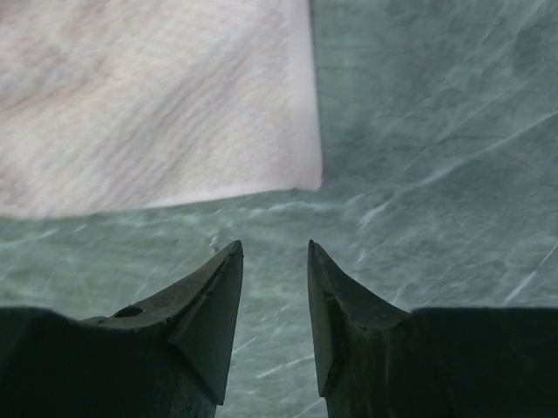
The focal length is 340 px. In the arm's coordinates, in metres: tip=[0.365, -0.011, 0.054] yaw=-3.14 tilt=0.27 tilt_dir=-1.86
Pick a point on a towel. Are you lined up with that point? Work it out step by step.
Towel: at (140, 104)
Where the gripper would land: (270, 198)
Offset right in the image ≈ -0.055 m
Offset up in the image ≈ 0.053 m
Image right, in the arm's axes = (cos(yaw), sin(yaw)) = (cos(-3.14), sin(-3.14)) = (-1.000, -0.002)
Image up, in the arm's axes = (-sin(yaw), cos(yaw)) = (0.002, -1.000)
Move = offset right × image right + offset up × image up = -0.055 × (-1.000, -0.002) + 0.053 × (0.002, -1.000) = (0.055, -0.053) m
New position = tip + move = (0.365, -0.011) + (0.055, -0.053) = (0.420, -0.064) m
Length of the move = √(0.055² + (-0.053)²) = 0.076 m
Lined up (within 0.02 m)? 0.076 ≥ 0.02, so no
